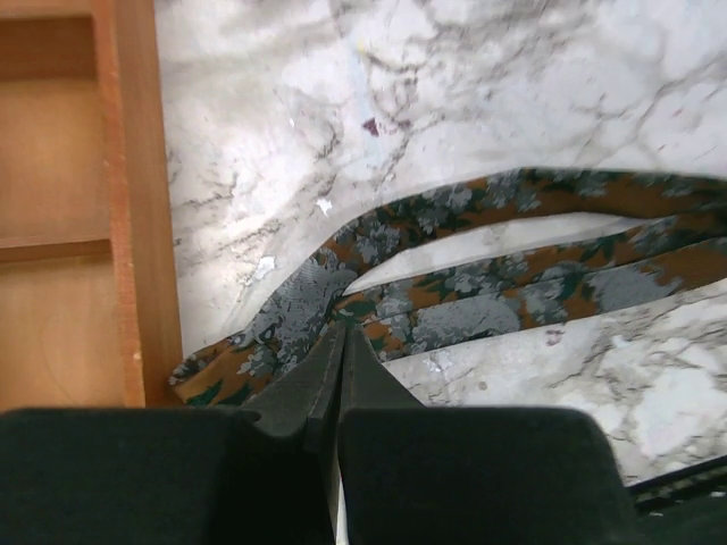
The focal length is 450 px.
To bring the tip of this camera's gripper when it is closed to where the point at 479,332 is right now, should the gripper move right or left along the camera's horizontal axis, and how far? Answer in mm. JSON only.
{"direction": "right", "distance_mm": 62}

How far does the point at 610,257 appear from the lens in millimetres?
218

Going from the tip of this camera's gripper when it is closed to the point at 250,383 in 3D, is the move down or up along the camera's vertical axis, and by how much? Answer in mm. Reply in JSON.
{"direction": "down", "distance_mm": 22}

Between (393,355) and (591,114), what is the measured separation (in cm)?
16.5

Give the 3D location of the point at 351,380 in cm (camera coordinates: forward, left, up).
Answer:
(9.4, 0.3, -2.2)

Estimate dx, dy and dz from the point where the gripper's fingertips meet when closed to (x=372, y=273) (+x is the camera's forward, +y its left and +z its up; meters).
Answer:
(0.069, -0.009, 0.021)

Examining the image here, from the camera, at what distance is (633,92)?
0.237m

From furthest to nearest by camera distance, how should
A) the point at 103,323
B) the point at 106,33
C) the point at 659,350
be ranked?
the point at 659,350
the point at 103,323
the point at 106,33

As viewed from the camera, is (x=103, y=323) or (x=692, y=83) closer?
(x=103, y=323)

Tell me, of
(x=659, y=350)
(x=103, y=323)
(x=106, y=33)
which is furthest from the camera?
(x=659, y=350)

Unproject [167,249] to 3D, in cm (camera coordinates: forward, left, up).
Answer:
(19.9, 9.0, 1.3)

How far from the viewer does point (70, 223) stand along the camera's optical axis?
7.96 inches

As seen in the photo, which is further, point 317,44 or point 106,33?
point 317,44

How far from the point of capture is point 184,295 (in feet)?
0.684

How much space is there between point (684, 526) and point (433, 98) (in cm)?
25.5

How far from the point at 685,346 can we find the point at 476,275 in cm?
12.2

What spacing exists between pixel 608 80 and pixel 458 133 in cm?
8.9

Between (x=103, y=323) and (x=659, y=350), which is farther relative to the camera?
(x=659, y=350)

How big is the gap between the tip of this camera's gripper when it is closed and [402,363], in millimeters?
76

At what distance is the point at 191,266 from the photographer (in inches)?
8.25

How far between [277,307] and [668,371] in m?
0.205

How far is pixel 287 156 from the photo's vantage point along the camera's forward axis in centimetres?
21.7

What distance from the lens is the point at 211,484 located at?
3.2 cm

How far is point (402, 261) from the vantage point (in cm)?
22.0

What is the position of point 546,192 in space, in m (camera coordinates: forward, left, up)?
(0.206, -0.084, 0.040)

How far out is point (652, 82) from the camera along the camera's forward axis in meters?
0.238

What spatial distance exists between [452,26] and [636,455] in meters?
0.241
